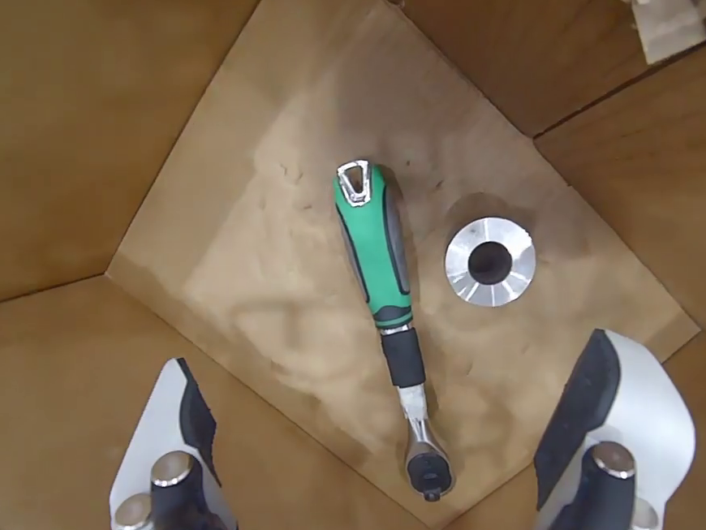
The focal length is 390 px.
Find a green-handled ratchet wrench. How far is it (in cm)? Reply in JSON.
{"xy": [372, 233], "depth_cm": 19.5}
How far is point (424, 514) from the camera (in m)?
0.278
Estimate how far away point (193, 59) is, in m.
0.173
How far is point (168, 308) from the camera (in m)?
0.247
